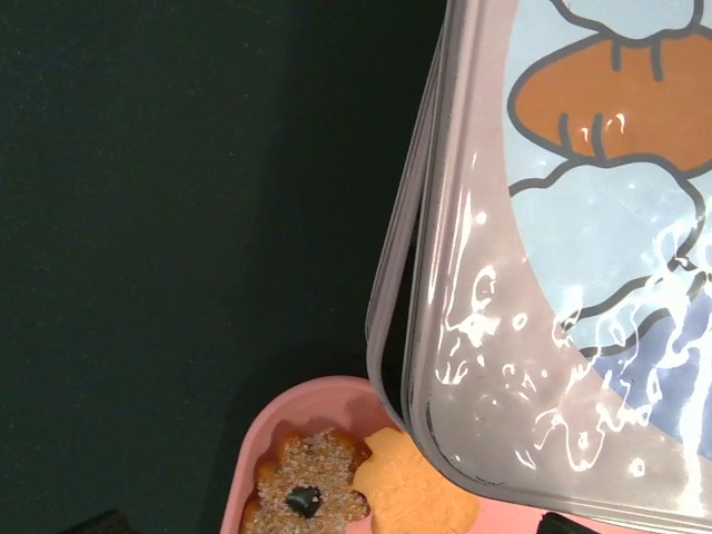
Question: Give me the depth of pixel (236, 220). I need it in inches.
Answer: Its depth is about 6.6 in.

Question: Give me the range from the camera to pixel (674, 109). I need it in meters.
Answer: About 0.107 m from the camera.

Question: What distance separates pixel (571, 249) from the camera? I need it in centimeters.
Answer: Maybe 10.4 cm.

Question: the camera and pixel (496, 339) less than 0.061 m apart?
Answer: No.

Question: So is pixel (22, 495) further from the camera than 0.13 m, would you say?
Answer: Yes.

